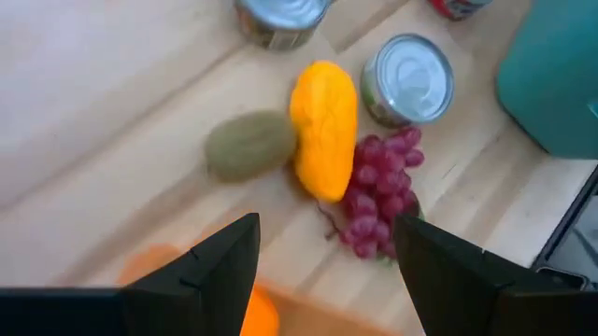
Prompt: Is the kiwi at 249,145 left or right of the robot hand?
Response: left

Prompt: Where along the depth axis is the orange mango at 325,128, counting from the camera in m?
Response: 0.224

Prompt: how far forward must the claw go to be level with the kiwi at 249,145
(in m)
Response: 0.111

